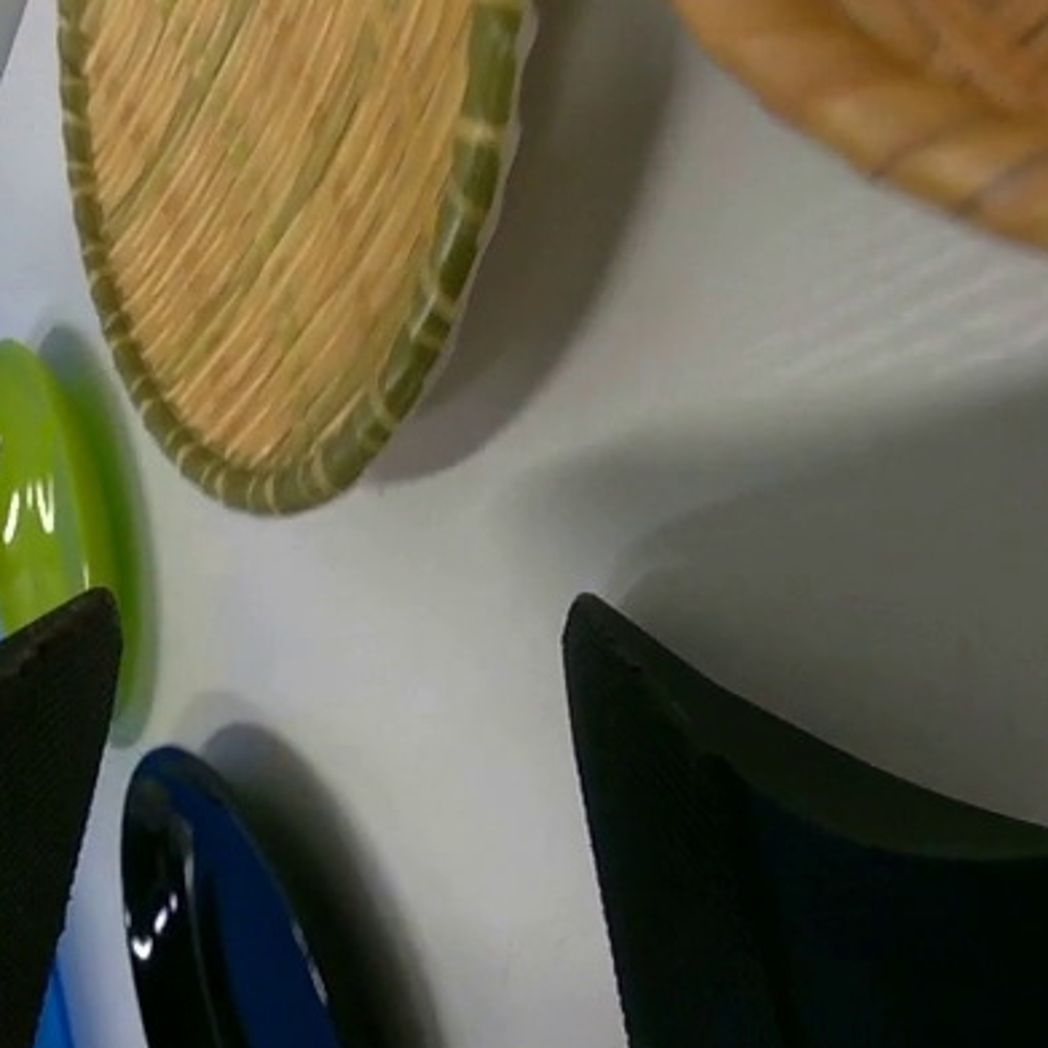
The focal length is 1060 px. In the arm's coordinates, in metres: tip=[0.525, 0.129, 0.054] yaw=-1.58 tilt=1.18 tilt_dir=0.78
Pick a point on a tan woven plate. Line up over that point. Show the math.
Tan woven plate: pixel (947, 33)
Going straight down, the gripper lands at: (523, 585)
Offset right in the image: about 0.075 m
Offset up in the image: about 0.065 m
Image right, in the arm's axes = (cos(yaw), sin(yaw)) = (cos(-1.58), sin(-1.58)) = (-0.009, -1.000)
Image up, in the arm's axes = (-sin(yaw), cos(yaw)) = (1.000, -0.009)
Move = offset right * image right + offset up * image up = 0.075 * (-0.009, -1.000) + 0.065 * (1.000, -0.009) = (0.064, -0.076) m
New position = tip + move = (0.525, 0.129) + (0.064, -0.076) = (0.589, 0.053) m
Length of the move = sqrt(0.064^2 + (-0.076)^2) = 0.099 m
Lined up before the move (within 0.02 m)? 0.099 >= 0.02, so no
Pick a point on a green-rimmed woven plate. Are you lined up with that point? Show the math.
Green-rimmed woven plate: pixel (290, 167)
Going straight down, the gripper lands at: (523, 585)
Offset right in the image: about -0.057 m
Offset up in the image: about 0.068 m
Image right, in the arm's axes = (cos(yaw), sin(yaw)) = (cos(-1.58), sin(-1.58)) = (-0.009, -1.000)
Image up, in the arm's axes = (-sin(yaw), cos(yaw)) = (1.000, -0.009)
Move = offset right * image right + offset up * image up = -0.057 * (-0.009, -1.000) + 0.068 * (1.000, -0.009) = (0.069, 0.056) m
New position = tip + move = (0.525, 0.129) + (0.069, 0.056) = (0.594, 0.185) m
Length of the move = sqrt(0.069^2 + 0.056^2) = 0.089 m
Lined up (within 0.02 m)? 0.089 >= 0.02, so no
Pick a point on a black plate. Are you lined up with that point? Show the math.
Black plate: pixel (210, 944)
Going straight down, the gripper lands at: (523, 585)
Offset right in the image: about -0.126 m
Offset up in the image: about -0.132 m
Image right, in the arm's axes = (cos(yaw), sin(yaw)) = (cos(-1.58), sin(-1.58)) = (-0.009, -1.000)
Image up, in the arm's axes = (-sin(yaw), cos(yaw)) = (1.000, -0.009)
Move = offset right * image right + offset up * image up = -0.126 * (-0.009, -1.000) + (-0.132) * (1.000, -0.009) = (-0.131, 0.127) m
New position = tip + move = (0.525, 0.129) + (-0.131, 0.127) = (0.394, 0.256) m
Length of the move = sqrt((-0.131)^2 + 0.127^2) = 0.182 m
Lined up (within 0.02 m)? 0.182 >= 0.02, so no
